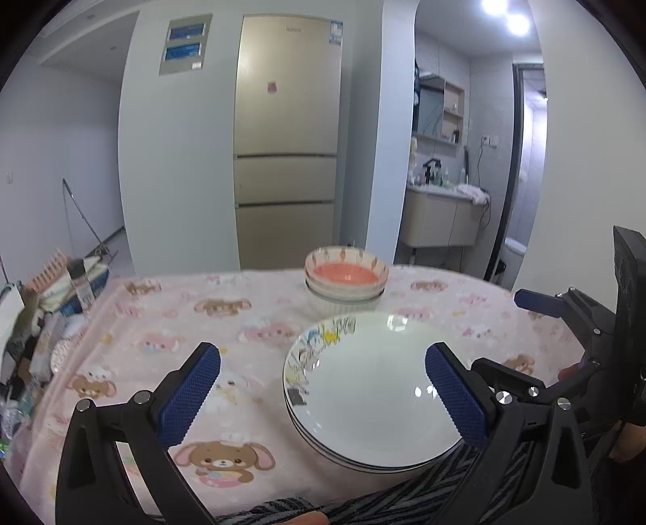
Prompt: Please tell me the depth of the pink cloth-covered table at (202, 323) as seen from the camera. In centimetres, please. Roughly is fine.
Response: The camera is 34 centimetres from the pink cloth-covered table at (202, 323).

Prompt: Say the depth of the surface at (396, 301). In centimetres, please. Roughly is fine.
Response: Roughly 44 centimetres.

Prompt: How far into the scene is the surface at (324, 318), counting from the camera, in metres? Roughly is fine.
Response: Approximately 0.38 metres.

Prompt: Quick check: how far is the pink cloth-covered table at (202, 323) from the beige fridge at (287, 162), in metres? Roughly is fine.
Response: About 0.99 metres, straight-line.

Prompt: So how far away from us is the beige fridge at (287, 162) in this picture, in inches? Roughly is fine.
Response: Looks like 44 inches.

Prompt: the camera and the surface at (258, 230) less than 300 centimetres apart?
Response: Yes.

